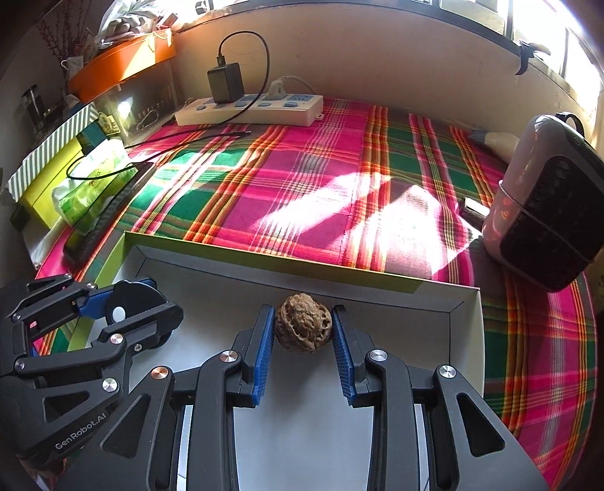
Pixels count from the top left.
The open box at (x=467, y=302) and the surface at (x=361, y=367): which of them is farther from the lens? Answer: The open box at (x=467, y=302).
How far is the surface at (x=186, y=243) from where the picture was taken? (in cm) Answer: 13.0 centimetres.
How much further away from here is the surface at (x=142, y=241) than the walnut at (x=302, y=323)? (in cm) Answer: 4.3 centimetres.
